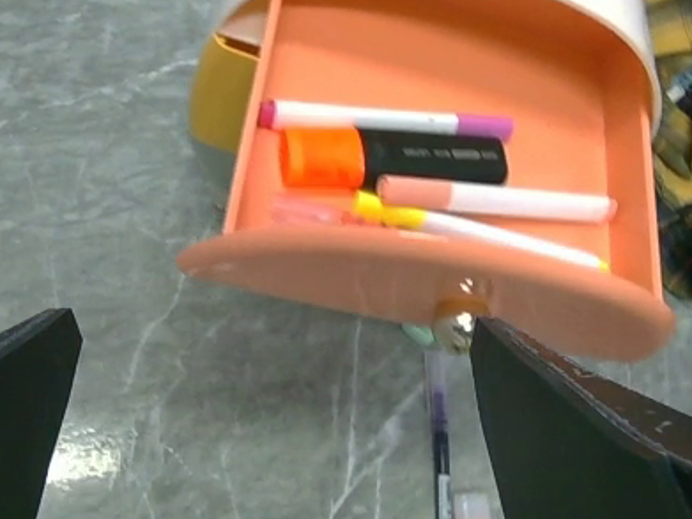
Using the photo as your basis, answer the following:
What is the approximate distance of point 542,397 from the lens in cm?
10.9

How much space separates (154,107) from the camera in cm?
48.6

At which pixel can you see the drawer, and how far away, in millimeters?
(321,46), 322 millimeters

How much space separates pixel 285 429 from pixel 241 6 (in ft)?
0.832

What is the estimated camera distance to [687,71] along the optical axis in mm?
616

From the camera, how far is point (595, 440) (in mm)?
90

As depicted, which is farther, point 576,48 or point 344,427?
point 344,427

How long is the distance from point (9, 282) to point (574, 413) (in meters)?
0.390

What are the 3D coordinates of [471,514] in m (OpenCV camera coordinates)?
(0.078, 0.159, 0.440)

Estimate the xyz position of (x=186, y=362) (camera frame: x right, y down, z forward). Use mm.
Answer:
(-99, 64, 426)

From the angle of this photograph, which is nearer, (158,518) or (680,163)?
(158,518)

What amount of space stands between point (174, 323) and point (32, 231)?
106 millimetres

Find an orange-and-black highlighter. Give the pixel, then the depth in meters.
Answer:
(400, 151), 0.302 meters

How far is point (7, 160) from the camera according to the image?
0.435m

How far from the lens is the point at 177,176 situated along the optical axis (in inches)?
18.57

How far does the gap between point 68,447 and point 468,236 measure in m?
0.254

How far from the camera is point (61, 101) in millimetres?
463

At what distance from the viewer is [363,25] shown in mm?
333

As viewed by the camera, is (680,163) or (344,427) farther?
(680,163)
